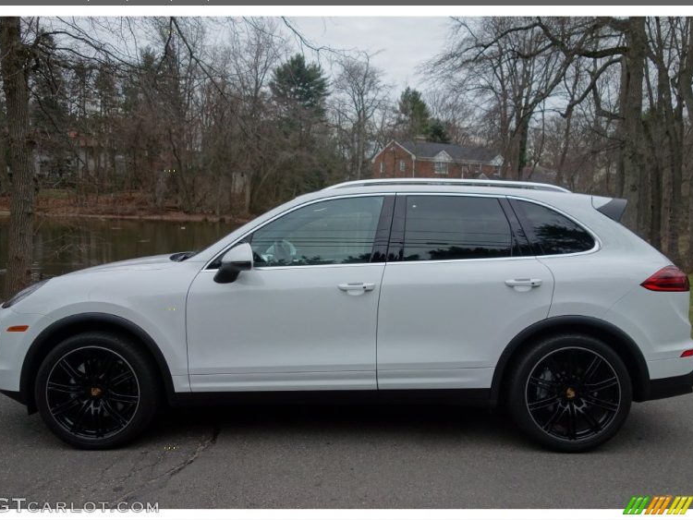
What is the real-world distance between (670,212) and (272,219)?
19.9 m

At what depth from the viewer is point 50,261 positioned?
55.0 ft

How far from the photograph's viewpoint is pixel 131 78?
8214 mm

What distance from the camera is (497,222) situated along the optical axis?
3959 millimetres

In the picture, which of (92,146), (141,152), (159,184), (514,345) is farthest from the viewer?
(159,184)

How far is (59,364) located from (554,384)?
11.0 feet

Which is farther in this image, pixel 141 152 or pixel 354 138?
pixel 354 138

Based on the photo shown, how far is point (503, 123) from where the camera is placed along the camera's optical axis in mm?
21679

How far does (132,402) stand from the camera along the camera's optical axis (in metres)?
3.84

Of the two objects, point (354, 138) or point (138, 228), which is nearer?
point (138, 228)

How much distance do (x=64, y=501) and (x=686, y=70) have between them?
22776 mm

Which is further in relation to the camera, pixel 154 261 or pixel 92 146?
pixel 92 146

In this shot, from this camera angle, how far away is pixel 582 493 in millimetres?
3263

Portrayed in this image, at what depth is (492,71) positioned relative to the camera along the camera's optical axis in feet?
57.3

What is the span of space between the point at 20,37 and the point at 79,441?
6.50 metres

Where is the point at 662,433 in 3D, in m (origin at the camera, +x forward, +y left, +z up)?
(4.16, -2.34, -1.29)

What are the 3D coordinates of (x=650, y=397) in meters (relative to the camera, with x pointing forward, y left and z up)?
(3.78, -2.04, -0.93)

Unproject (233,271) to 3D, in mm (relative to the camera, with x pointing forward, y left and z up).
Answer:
(3713, 744, -73)

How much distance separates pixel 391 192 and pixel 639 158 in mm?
13017

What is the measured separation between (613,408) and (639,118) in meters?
13.4

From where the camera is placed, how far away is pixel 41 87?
333 inches

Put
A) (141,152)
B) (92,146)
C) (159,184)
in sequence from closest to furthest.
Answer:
1. (92,146)
2. (141,152)
3. (159,184)

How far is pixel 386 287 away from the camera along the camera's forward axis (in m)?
3.75
